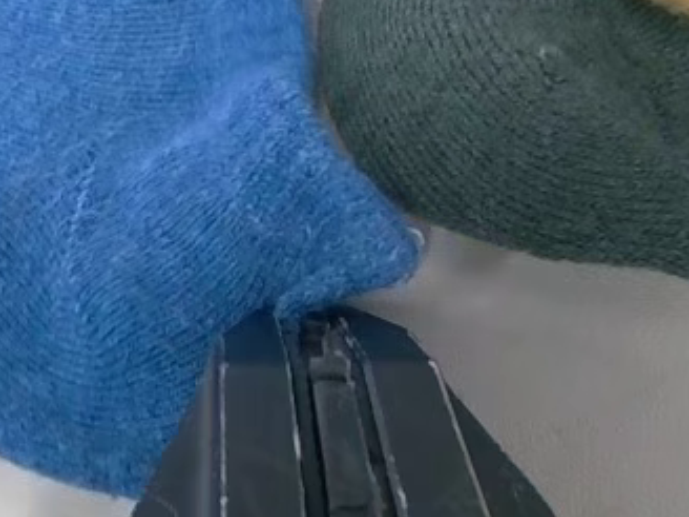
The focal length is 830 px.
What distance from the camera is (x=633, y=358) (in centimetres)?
9.6

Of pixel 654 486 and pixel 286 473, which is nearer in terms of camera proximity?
pixel 286 473

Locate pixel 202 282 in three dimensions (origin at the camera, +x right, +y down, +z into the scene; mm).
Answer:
(-16, 3, 92)

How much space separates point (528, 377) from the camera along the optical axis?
0.10 m

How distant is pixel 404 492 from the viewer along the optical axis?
6.4 centimetres

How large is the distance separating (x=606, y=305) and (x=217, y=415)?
0.05 metres

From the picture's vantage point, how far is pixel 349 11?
0.11m

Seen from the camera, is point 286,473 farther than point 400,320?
No

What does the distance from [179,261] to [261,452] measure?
0.03 metres

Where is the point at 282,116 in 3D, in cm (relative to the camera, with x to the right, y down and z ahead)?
(-0.7, -1.6, 9.2)

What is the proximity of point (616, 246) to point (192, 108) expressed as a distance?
0.176ft

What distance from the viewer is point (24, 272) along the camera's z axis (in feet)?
0.33

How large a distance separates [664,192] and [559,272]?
14mm

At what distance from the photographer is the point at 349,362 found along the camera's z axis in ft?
0.27

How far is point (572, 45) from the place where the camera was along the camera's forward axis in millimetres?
99

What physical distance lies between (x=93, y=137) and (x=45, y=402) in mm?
36

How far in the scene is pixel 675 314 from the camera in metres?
0.10

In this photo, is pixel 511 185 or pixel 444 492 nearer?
pixel 444 492

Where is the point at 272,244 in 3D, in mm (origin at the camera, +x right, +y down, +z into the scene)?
(-8, -1, 91)

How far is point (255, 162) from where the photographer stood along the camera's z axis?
9.1 centimetres

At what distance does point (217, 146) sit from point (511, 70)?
35 mm
